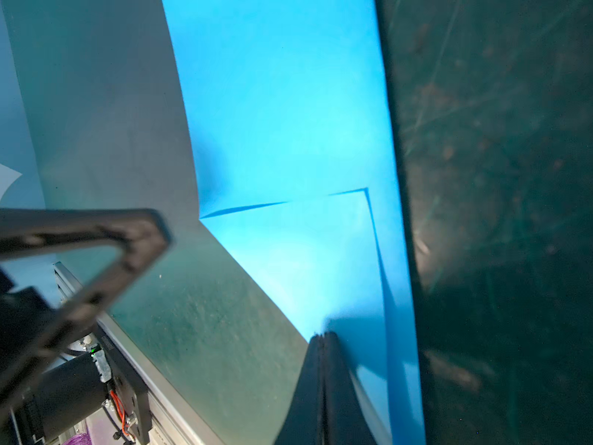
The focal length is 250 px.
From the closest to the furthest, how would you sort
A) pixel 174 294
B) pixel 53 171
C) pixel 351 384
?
1. pixel 351 384
2. pixel 174 294
3. pixel 53 171

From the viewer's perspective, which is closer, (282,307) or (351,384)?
(351,384)

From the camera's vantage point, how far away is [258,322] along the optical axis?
12.7 centimetres

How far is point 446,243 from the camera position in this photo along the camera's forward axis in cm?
6.5

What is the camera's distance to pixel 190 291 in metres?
0.167

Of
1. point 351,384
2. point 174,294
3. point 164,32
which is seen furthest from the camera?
point 174,294

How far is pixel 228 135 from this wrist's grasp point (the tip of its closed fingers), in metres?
0.089

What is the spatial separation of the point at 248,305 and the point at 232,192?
54mm

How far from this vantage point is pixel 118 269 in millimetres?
90

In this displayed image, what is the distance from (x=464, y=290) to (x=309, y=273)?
0.051 metres

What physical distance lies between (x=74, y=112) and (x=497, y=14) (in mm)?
326

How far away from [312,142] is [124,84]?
0.158m

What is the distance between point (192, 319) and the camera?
0.174 meters

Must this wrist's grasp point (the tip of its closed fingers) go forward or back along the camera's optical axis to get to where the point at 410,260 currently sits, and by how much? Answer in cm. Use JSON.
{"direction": "back", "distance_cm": 2.5}

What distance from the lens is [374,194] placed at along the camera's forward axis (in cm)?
7.3

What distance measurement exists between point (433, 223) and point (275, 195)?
5.7 centimetres

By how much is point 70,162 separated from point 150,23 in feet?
0.769

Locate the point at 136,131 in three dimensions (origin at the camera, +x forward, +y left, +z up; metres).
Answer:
(0.171, 0.104, 0.056)

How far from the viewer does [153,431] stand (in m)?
0.282

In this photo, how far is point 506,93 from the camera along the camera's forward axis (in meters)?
0.050

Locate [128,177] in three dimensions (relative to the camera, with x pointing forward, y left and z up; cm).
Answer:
(19.6, 12.4, 3.2)

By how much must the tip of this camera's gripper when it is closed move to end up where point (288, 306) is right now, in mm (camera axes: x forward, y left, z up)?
(11, 10, 12)

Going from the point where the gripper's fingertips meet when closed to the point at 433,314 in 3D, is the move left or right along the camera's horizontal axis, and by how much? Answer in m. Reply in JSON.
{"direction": "right", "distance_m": 0.033}

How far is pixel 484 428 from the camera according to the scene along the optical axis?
68mm

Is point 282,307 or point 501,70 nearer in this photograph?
point 501,70

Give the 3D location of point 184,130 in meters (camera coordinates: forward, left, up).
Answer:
(0.133, 0.057, 0.045)
